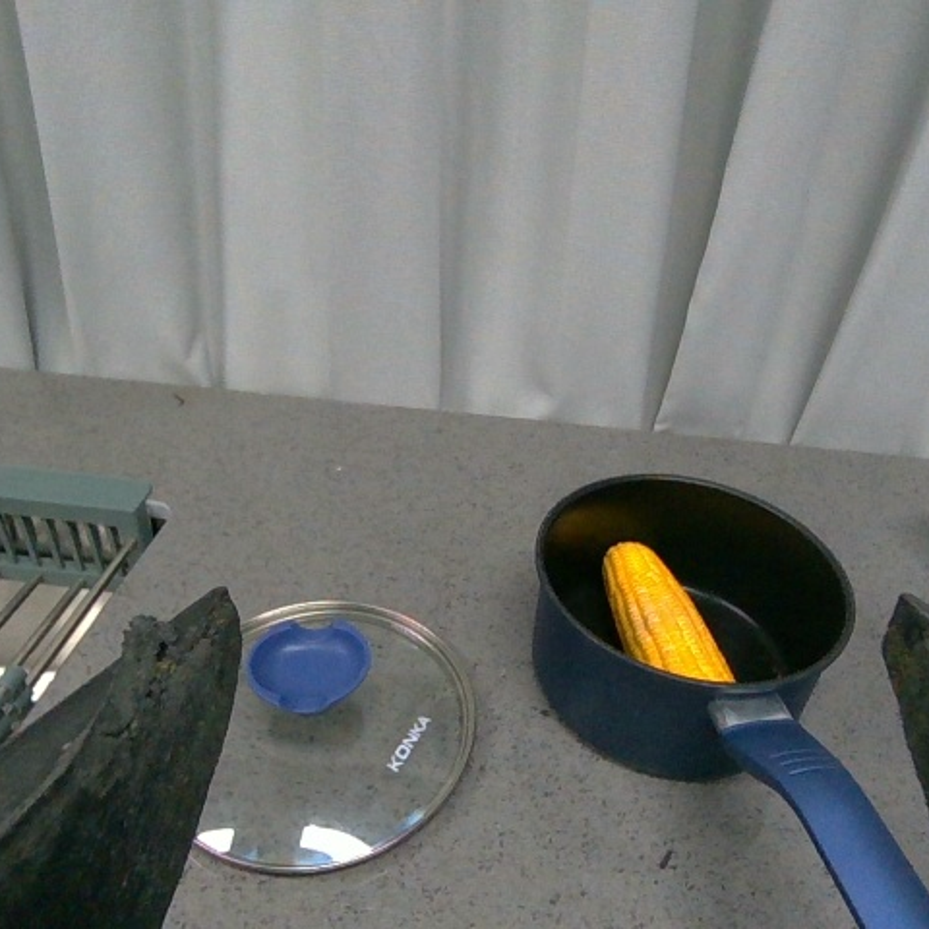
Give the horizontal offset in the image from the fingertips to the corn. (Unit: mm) Right 85 millimeters
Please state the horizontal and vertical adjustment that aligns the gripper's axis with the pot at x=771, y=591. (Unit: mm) Right 167 millimeters and down 233 millimeters
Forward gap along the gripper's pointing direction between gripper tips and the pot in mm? 299 millimeters
